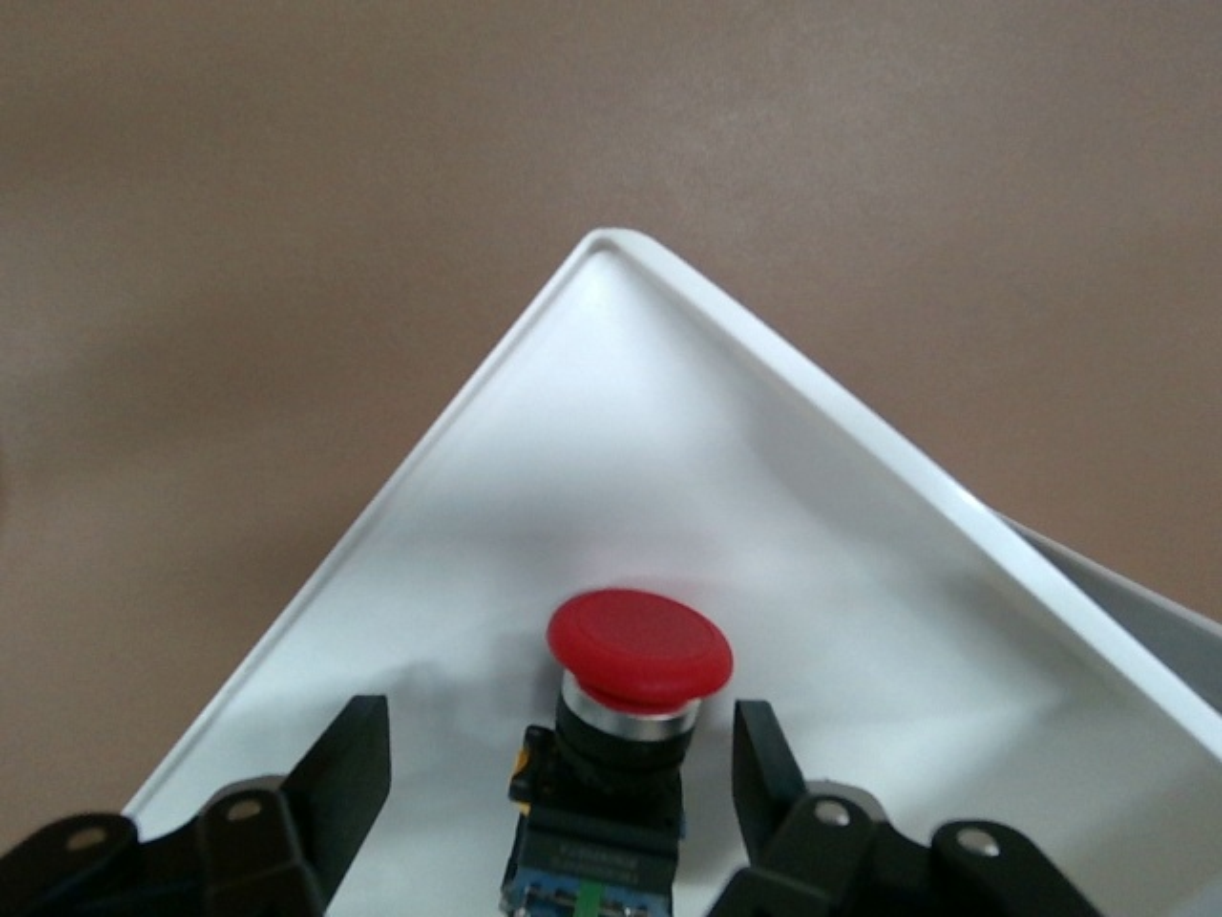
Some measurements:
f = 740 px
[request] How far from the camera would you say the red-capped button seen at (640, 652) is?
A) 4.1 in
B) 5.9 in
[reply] B
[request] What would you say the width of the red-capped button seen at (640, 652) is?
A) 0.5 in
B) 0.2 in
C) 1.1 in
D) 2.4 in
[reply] C
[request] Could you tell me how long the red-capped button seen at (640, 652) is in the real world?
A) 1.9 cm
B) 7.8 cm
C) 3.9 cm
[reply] C
